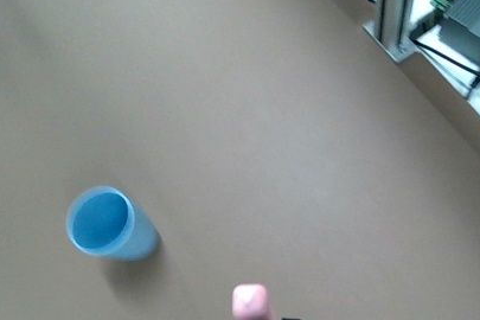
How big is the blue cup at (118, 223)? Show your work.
True size ≈ 11.0 cm
Endpoints: (68, 215), (155, 230)
Apparent size = √((155 - 68)² + (230 - 215)²) = 88 px
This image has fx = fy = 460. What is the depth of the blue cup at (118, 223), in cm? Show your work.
Distance from the camera = focal length · true size / apparent size = 460 · 11.0 / 88 = 57.5 cm
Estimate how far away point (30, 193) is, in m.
0.658
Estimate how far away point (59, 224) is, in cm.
64.0
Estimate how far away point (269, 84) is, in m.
0.675
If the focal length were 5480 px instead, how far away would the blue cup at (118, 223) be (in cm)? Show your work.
Distance from the camera = focal length · true size / apparent size = 5480 · 11.0 / 88 = 685.0 cm
